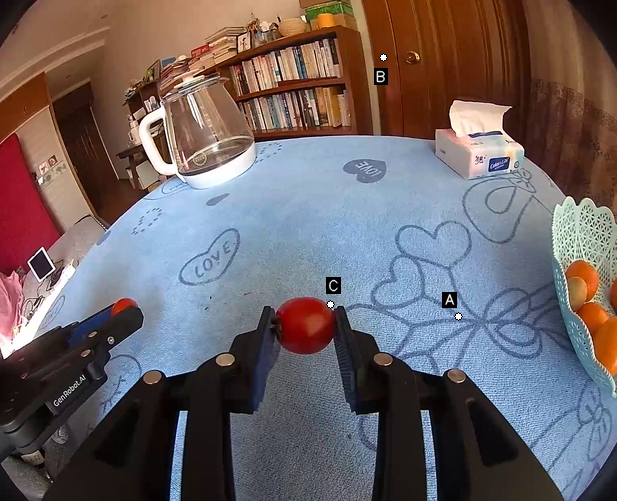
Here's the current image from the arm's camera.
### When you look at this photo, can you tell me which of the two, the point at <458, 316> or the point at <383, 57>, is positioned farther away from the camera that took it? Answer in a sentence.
Comparing the point at <458, 316> with the point at <383, 57>, the object at greater depth is the point at <383, 57>.

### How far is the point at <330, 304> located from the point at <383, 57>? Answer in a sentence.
In the real scene, the point at <330, 304> and the point at <383, 57> are separated by 51.1 inches, point to point.

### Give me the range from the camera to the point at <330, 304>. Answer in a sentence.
From where the picture was taken, the point at <330, 304> is about 7.1 inches away.

